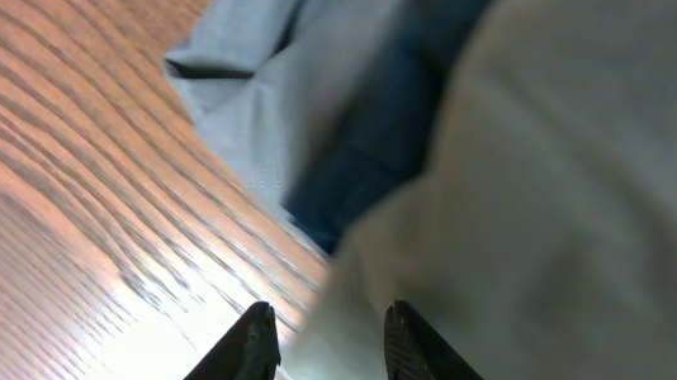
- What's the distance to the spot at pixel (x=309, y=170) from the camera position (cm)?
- 14.0 centimeters
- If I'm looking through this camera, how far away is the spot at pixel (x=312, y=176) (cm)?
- 13.9 centimeters
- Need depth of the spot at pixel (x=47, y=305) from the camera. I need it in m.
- 0.176 meters
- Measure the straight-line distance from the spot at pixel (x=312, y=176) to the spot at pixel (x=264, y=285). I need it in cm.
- 7.1 centimeters
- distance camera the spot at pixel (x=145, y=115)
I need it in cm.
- 17.7 centimeters
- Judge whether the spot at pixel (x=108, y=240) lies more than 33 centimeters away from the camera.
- No
